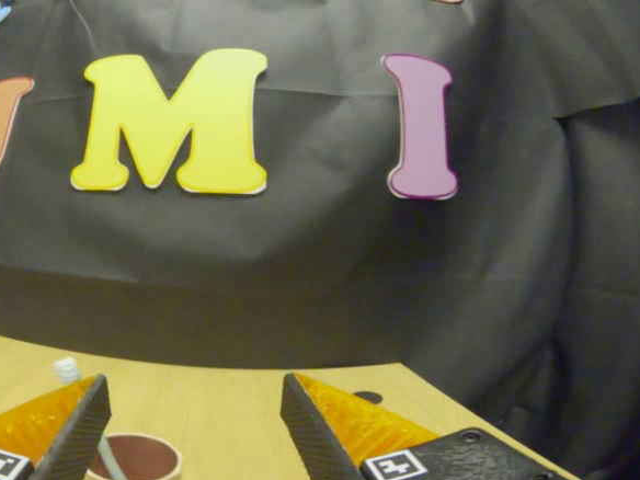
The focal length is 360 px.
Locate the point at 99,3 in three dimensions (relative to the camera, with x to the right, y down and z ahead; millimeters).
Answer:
(-427, -610, 490)

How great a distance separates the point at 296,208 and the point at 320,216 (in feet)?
0.14

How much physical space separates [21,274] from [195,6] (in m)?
0.72

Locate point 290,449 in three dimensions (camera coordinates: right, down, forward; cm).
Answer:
(-1.1, 29.6, 36.9)

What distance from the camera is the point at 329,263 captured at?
1.990ft

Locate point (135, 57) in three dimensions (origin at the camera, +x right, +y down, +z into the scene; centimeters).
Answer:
(-32.6, -40.8, 52.1)

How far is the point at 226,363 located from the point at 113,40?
771 millimetres

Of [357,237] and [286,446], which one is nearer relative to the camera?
[286,446]

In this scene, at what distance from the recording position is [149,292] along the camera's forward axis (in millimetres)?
539

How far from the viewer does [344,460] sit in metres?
0.08

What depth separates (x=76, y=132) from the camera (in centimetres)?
49.2

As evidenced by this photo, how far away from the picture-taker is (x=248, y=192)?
1.871 feet

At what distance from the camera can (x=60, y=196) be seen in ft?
1.58

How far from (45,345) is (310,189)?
595 mm

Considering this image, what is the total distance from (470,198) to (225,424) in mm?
612

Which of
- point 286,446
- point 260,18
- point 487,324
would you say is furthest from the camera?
point 487,324

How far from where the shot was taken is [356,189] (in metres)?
0.60

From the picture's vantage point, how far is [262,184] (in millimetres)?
574

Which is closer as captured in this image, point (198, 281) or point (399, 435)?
point (399, 435)

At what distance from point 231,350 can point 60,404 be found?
53.6 centimetres

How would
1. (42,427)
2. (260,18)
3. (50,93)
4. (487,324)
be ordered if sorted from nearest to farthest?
1. (42,427)
2. (50,93)
3. (260,18)
4. (487,324)

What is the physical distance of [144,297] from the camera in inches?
21.18

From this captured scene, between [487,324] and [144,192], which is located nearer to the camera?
[144,192]
